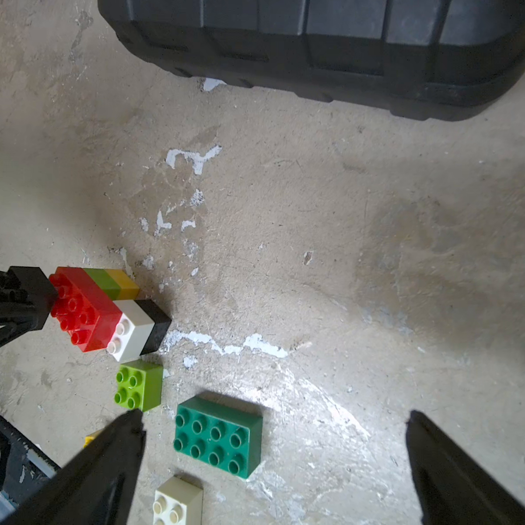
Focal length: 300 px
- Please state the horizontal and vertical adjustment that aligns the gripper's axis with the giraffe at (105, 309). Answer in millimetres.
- 123 mm to the left, then 41 mm down
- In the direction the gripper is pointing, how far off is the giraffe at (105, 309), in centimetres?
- Approx. 11.8 cm
